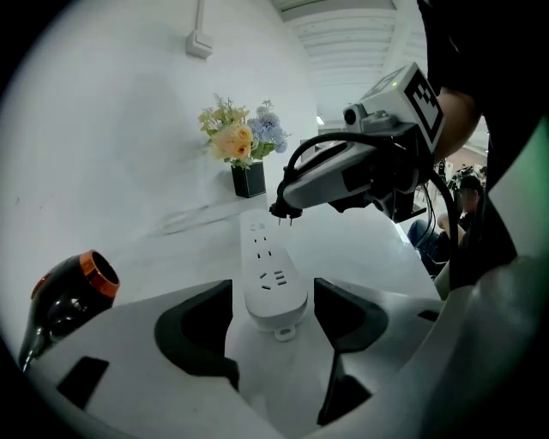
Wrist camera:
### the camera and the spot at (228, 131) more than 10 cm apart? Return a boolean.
true

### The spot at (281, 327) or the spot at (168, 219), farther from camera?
The spot at (168, 219) is the more distant one.

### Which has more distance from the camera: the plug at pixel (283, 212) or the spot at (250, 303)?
That would be the plug at pixel (283, 212).

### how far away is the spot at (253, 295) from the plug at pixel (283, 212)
Roughly 8.1 cm.

